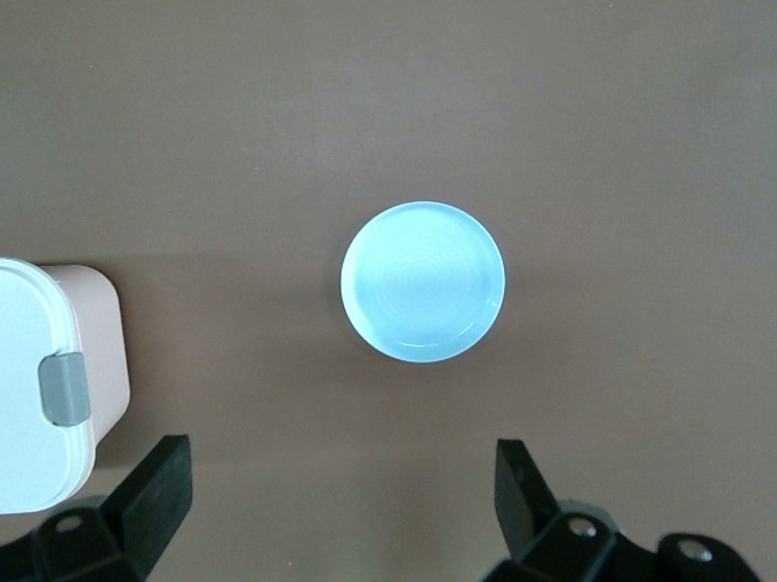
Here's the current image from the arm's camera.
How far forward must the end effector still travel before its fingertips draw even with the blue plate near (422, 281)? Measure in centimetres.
43.6 cm
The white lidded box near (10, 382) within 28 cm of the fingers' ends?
no
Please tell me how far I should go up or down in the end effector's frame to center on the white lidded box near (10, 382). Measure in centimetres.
down by 8.0 cm
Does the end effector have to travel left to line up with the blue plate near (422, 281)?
no
